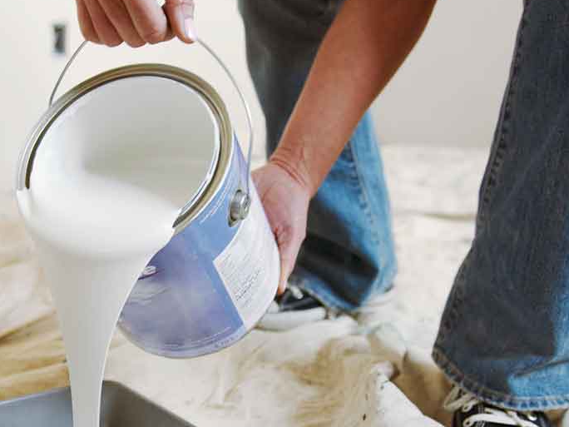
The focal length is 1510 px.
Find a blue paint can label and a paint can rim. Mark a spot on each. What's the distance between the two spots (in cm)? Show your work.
Blue paint can label: pixel (206, 279), depth ≈ 118.5 cm
Paint can rim: pixel (146, 71), depth ≈ 120.4 cm
Gap in the image plane ≈ 17.4 cm
Depth gap = 120.4 − 118.5 = 1.9 cm
Total distance = √(gap in the image plane² + depth gap²) = √(17.4² + 1.9²) = 17.5 cm
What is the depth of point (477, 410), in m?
1.43
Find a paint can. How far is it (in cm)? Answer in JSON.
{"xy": [206, 224], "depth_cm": 115.3}
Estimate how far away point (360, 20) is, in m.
1.39
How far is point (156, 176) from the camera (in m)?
1.24
